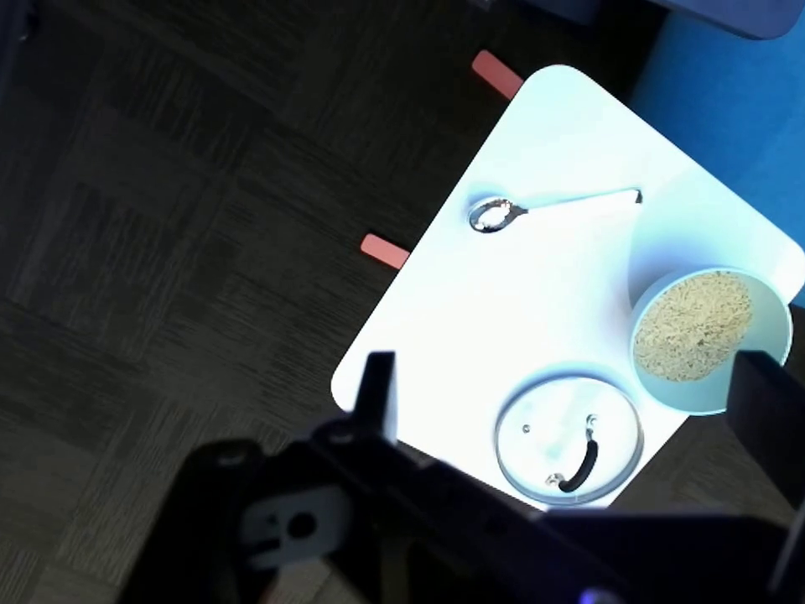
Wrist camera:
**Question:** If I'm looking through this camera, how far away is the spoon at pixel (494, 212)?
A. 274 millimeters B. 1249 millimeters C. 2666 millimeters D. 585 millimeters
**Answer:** D

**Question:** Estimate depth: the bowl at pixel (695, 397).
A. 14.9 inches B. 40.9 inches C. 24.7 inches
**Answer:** C

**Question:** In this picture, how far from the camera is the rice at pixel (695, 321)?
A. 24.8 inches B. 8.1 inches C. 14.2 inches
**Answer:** A

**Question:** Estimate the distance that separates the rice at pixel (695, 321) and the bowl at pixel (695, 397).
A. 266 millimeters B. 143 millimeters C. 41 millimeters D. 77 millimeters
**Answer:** D

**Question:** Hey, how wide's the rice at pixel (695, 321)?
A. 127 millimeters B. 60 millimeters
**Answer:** A

